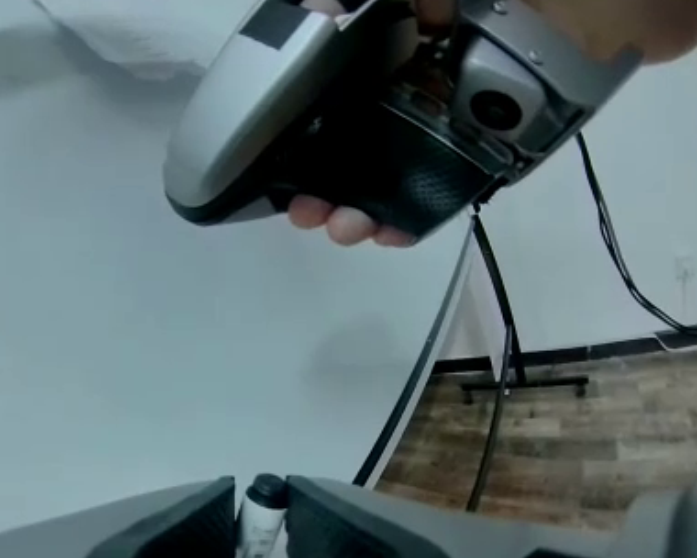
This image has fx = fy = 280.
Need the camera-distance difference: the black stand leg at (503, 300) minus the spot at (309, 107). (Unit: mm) 997 millimeters.
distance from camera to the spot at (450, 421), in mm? 1260 millimeters.
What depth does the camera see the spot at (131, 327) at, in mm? 131 millimeters.
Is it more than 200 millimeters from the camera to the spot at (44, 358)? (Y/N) N.
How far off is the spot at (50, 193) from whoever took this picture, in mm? 111 millimeters.
